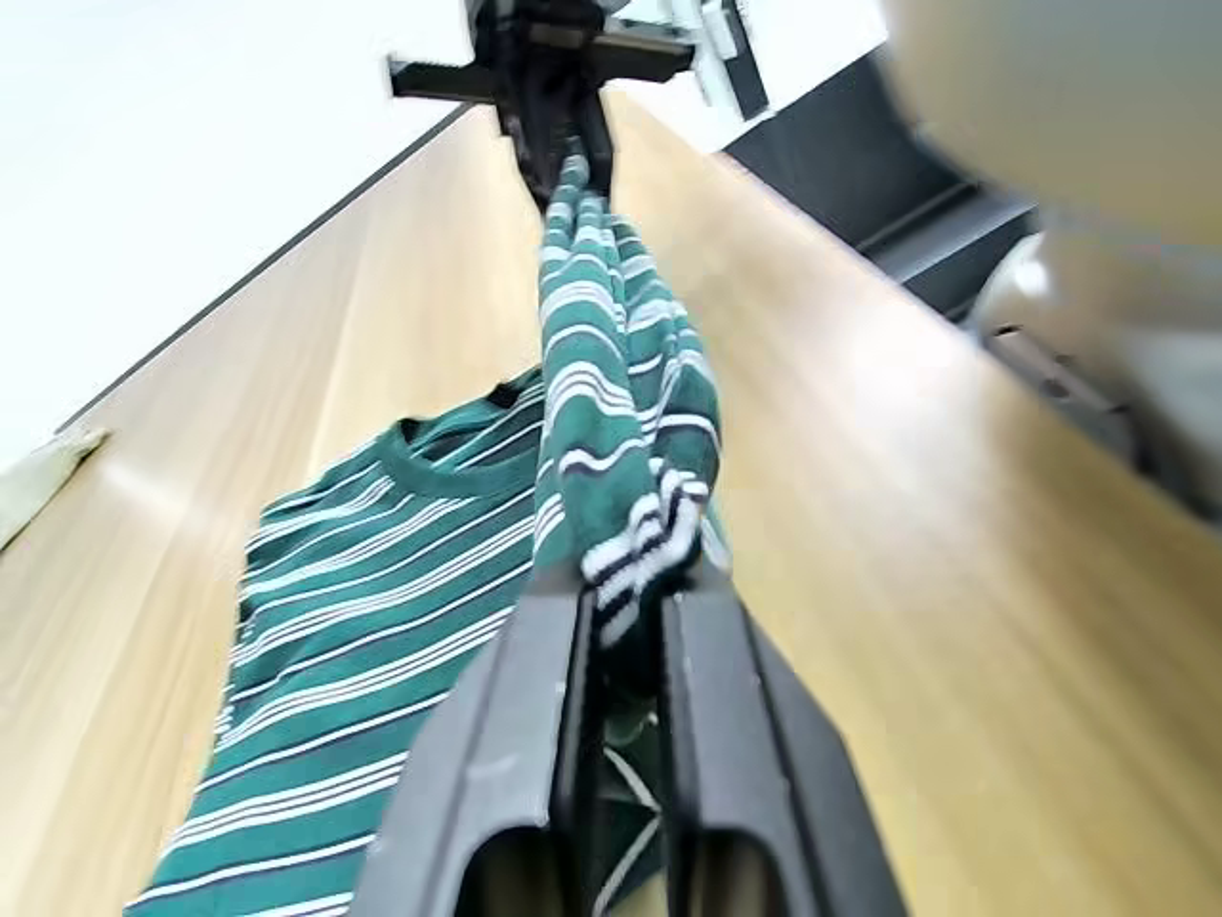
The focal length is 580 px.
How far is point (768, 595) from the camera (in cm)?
16.1
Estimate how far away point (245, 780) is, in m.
0.205
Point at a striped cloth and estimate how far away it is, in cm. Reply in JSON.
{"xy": [631, 419], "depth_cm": 10.1}
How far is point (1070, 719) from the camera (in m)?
0.115
